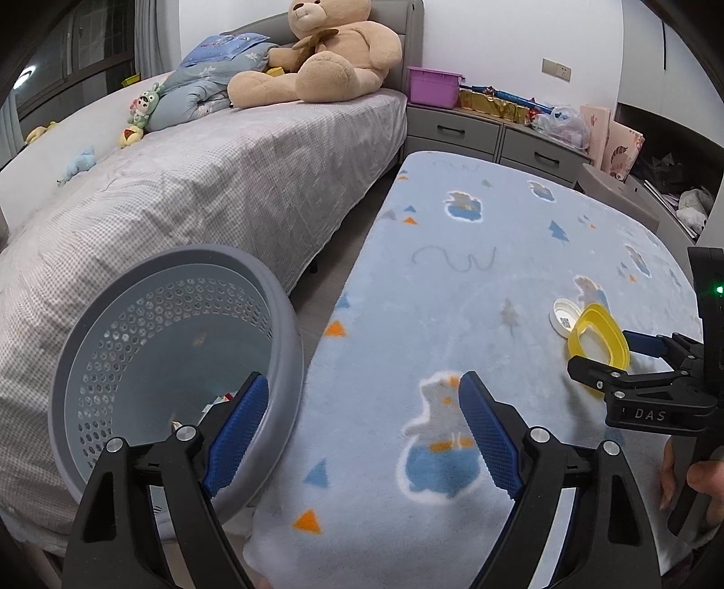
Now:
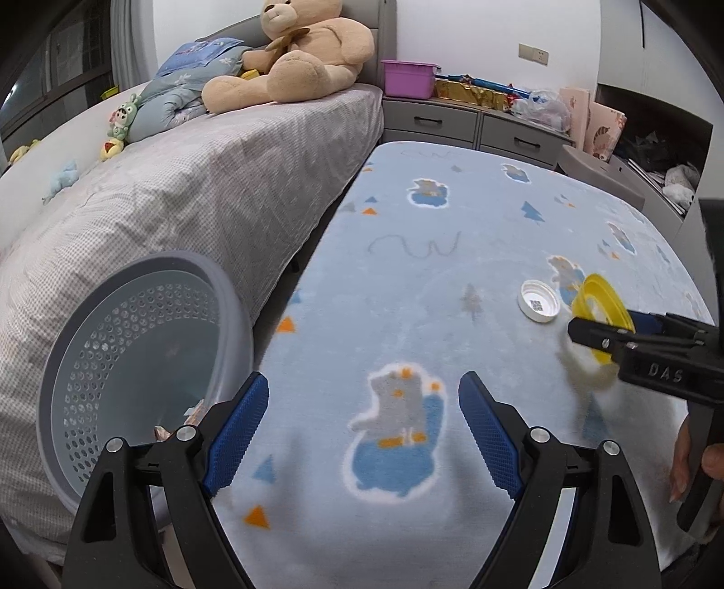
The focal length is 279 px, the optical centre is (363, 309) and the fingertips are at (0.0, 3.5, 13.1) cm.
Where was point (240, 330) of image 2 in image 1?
[292, 331]
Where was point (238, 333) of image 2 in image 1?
[290, 334]
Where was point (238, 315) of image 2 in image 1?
[290, 316]
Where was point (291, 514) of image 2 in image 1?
[343, 517]
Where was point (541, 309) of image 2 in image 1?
[569, 327]
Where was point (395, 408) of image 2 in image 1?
[444, 414]
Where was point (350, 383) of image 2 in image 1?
[402, 389]
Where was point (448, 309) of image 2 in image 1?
[488, 322]
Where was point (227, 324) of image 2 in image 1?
[279, 324]
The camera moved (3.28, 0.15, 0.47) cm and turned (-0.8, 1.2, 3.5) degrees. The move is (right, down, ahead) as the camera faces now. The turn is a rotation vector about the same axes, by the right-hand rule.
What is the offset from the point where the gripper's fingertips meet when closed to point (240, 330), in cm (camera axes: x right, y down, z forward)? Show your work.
Match in image 1: (292, 331)
Lens distortion: too large to triangulate
Estimated depth ~ 16.9 cm
Right of the camera ~ -8.0 cm
Down from the camera ~ 1.3 cm
Offset = (right, down, depth) - fingertips = (-8.0, 1.3, 16.9) - (0.0, 3.5, 13.1) = (-8.0, -2.2, 3.8) cm
Between the fingers? no
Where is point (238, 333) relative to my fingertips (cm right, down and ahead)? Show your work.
Match in image 1: (290, 334)
Lens distortion: too large to triangulate
Estimated depth ~ 16.7 cm
Right of the camera ~ -8.1 cm
Down from the camera ~ 1.6 cm
Offset = (right, down, depth) - fingertips = (-8.1, 1.6, 16.7) - (0.0, 3.5, 13.1) = (-8.1, -1.9, 3.6) cm
Between the fingers? no
